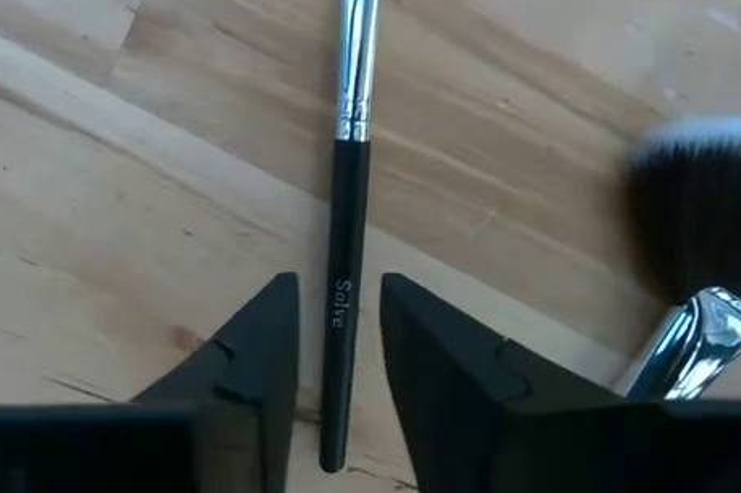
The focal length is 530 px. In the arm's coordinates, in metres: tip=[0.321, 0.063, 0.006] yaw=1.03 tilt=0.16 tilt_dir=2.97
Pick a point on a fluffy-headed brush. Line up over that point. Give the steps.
Fluffy-headed brush: at (719, 219)
Spot straight below the gripper: (346, 273)
Offset right in the picture ≈ 0.081 m
Offset up in the picture ≈ 0.013 m
Picture right, in the arm's axes = (cos(yaw), sin(yaw)) = (cos(1.03), sin(1.03)) = (0.515, 0.857)
Picture up, in the arm's axes = (-sin(yaw), cos(yaw)) = (-0.857, 0.515)
Move = offset right * picture right + offset up * picture up = 0.081 * (0.515, 0.857) + 0.013 * (-0.857, 0.515) = (0.031, 0.076) m
Target = tip + move = (0.321, 0.063) + (0.031, 0.076) = (0.352, 0.139) m
Distance to move = sqrt(0.031^2 + 0.076^2) = 0.082 m
Lined up to begin with (within 0.02 m)? 0.082 >= 0.02, so no
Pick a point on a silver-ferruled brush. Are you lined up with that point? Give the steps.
Silver-ferruled brush: at (350, 154)
Spot straight below the gripper: (346, 273)
Offset right in the picture ≈ 0.000 m
Offset up in the picture ≈ 0.027 m
Picture right, in the arm's axes = (cos(yaw), sin(yaw)) = (cos(1.03), sin(1.03)) = (0.515, 0.857)
Picture up, in the arm's axes = (-sin(yaw), cos(yaw)) = (-0.857, 0.515)
Move = offset right * picture right + offset up * picture up = 0.000 * (0.515, 0.857) + 0.027 * (-0.857, 0.515) = (-0.023, 0.014) m
Target = tip + move = (0.321, 0.063) + (-0.023, 0.014) = (0.298, 0.077) m
Distance to move = sqrt((-0.023)^2 + 0.014^2) = 0.027 m
Lined up (within 0.02 m)? 0.027 >= 0.02, so no
